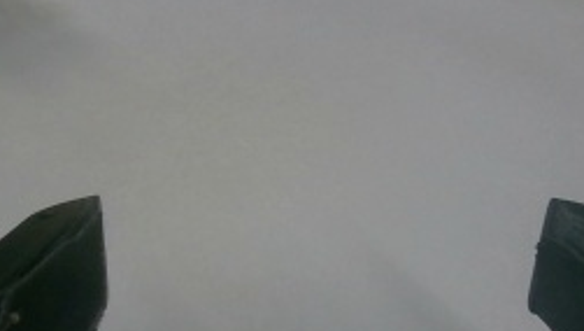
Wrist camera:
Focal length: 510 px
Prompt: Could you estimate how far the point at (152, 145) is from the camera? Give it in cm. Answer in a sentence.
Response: The point at (152, 145) lies at roughly 24.1 cm from the camera.

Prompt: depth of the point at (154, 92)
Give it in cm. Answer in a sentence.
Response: Seen from the camera, the point at (154, 92) lies at a depth of 27.6 cm.

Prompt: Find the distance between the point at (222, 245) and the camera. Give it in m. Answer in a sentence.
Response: From where the picture was taken, the point at (222, 245) is about 0.197 m away.

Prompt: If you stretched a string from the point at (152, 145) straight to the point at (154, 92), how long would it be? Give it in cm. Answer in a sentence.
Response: The segment joining the point at (152, 145) and the point at (154, 92) has a length of 4.7 cm.

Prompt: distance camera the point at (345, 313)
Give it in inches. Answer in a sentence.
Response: The range from the camera to the point at (345, 313) is 7.0 in.

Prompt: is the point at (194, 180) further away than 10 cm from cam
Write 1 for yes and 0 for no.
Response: 1

